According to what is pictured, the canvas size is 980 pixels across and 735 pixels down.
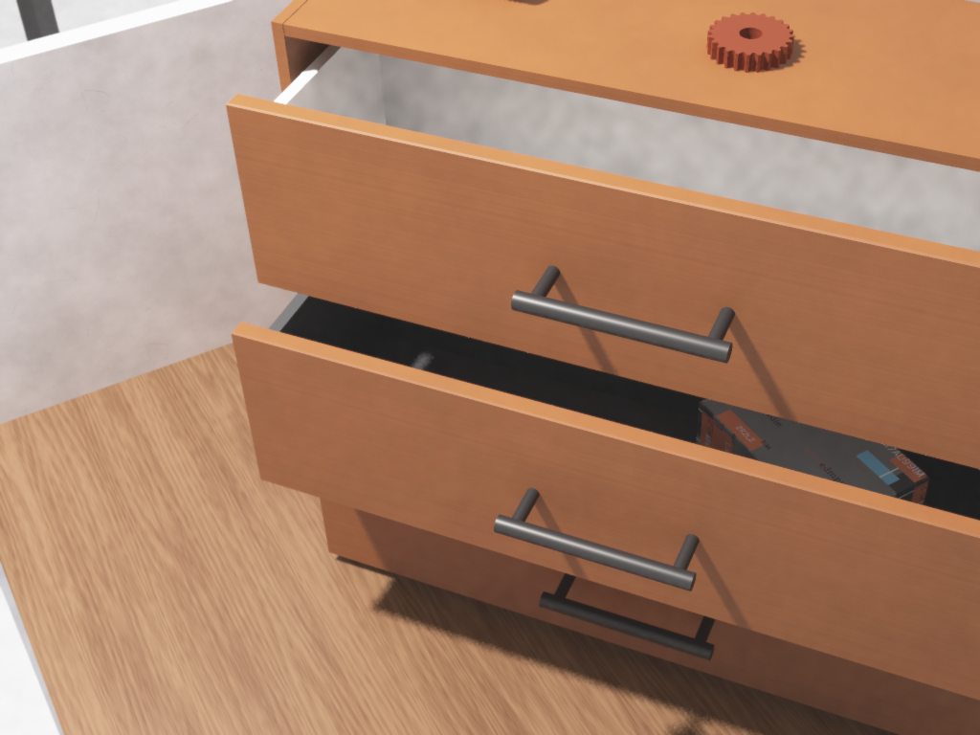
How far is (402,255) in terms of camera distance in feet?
2.80

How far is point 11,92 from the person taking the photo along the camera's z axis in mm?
1086

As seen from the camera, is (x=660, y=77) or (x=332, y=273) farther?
(x=332, y=273)

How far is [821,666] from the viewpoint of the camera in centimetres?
97.4

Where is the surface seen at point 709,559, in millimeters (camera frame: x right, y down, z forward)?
(125, 110, 856)

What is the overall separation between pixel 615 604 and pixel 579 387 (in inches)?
5.94

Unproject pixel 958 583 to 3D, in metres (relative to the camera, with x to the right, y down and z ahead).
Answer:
(0.246, 0.113, 0.787)

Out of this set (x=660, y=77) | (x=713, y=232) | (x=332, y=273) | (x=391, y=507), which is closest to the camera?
(x=713, y=232)

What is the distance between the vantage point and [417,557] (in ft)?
3.54

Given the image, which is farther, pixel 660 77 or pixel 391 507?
pixel 391 507

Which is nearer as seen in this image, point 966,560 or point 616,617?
point 966,560

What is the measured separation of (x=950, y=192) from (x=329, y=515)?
491 millimetres

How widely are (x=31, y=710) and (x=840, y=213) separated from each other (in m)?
1.55

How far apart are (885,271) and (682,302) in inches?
4.39

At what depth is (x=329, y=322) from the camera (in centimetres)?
100.3

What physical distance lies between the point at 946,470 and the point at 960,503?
0.02 metres

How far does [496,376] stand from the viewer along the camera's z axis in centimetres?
105.2

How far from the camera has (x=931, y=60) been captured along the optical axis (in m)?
0.82

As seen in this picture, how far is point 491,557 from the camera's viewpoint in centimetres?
104.4

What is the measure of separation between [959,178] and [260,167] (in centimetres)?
39.9

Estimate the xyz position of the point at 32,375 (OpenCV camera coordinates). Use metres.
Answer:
(-0.379, 0.007, 1.241)

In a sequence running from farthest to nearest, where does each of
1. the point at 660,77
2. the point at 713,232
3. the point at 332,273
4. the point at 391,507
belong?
1. the point at 391,507
2. the point at 332,273
3. the point at 660,77
4. the point at 713,232

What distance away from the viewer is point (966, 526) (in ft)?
2.51
